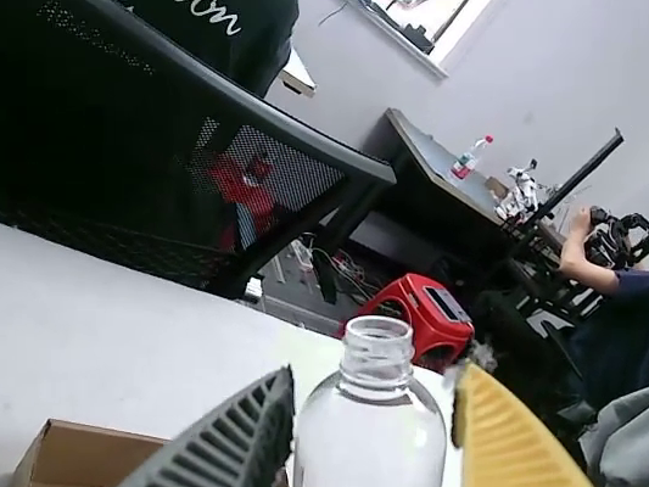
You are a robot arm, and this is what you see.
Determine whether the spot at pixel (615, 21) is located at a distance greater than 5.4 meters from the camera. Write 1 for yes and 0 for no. 0
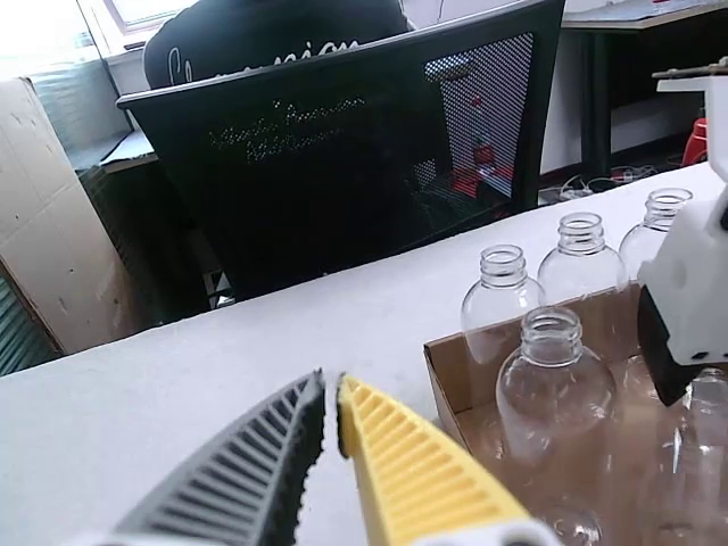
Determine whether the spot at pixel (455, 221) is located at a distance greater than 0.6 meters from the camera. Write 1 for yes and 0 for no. 1
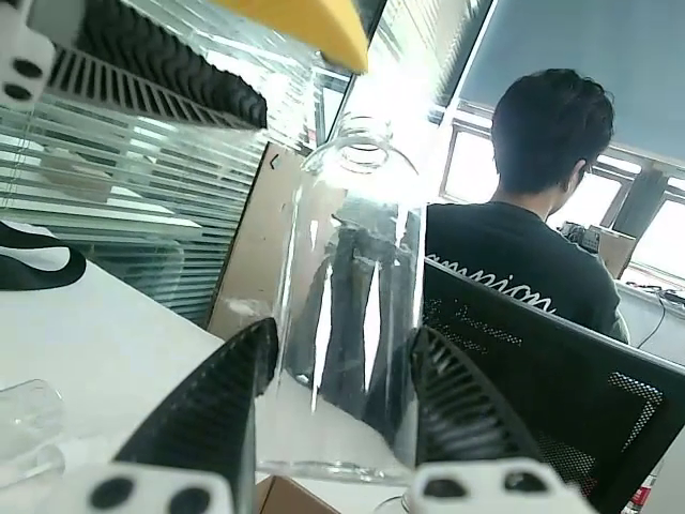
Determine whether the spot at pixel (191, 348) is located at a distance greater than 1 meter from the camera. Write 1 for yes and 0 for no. 0
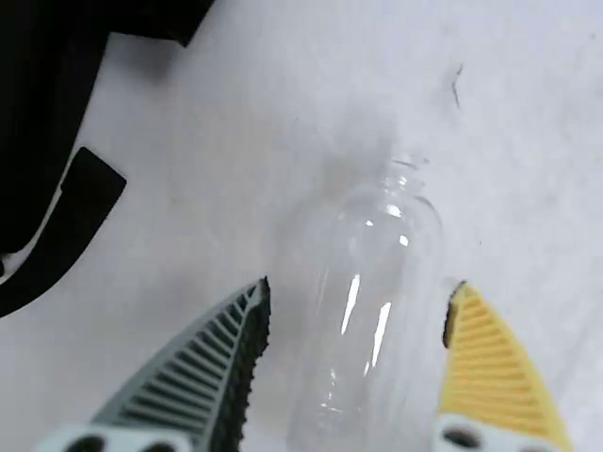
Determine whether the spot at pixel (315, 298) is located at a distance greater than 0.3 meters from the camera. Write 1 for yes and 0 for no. 0
